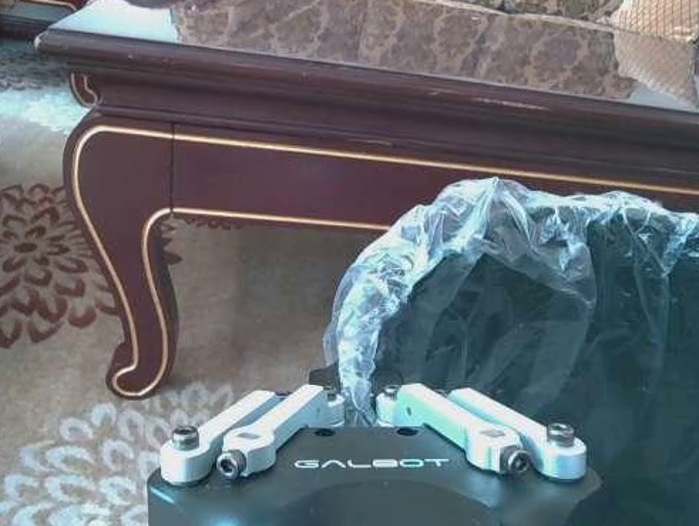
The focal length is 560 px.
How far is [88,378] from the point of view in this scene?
807 millimetres

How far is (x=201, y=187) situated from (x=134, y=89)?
4.99 inches

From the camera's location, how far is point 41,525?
61.9 cm

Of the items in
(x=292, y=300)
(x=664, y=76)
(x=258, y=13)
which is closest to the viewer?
(x=258, y=13)

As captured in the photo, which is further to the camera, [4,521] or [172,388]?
[172,388]

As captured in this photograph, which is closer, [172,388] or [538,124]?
[538,124]

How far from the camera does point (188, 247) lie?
3.759 feet

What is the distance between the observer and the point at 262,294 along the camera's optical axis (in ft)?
3.447

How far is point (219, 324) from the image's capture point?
95.8 centimetres

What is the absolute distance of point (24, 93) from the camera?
5.710 ft

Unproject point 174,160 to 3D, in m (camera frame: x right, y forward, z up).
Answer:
(-0.193, 0.607, 0.113)

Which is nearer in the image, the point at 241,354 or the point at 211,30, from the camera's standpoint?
the point at 211,30

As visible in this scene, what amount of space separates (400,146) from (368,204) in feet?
0.261

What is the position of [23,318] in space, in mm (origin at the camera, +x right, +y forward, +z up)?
(-530, 884, -91)

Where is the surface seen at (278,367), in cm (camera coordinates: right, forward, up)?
(-11.4, 89.6, -16.6)

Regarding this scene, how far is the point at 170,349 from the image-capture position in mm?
762

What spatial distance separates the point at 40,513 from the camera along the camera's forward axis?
24.78 inches

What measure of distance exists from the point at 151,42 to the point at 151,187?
0.539 ft

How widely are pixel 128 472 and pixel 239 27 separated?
56.0cm

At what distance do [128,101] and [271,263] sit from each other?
0.608 metres

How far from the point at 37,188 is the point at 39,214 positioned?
0.120 metres

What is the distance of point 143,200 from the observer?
628 mm

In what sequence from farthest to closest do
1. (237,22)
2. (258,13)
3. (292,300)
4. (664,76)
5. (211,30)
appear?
(292,300) > (664,76) > (258,13) > (237,22) > (211,30)
